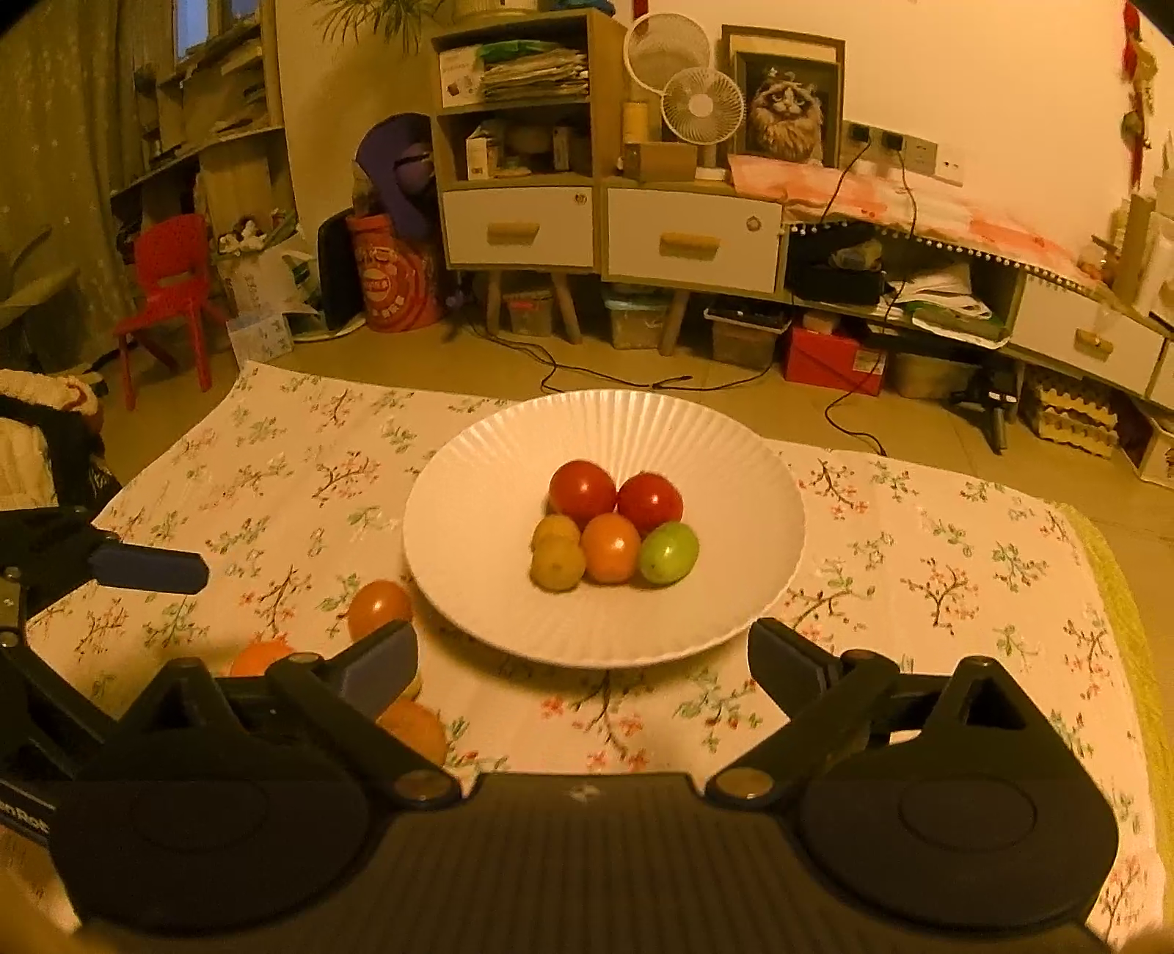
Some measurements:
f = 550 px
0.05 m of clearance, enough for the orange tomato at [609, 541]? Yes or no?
yes
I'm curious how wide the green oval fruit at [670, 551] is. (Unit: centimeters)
approximately 3.2 cm
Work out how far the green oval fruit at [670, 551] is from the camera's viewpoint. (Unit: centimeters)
approximately 25.6 cm
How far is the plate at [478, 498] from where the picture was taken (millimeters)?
approximately 307 mm
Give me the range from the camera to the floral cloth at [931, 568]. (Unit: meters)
approximately 0.274 m
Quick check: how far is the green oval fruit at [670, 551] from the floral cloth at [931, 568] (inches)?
approximately 6.6 in
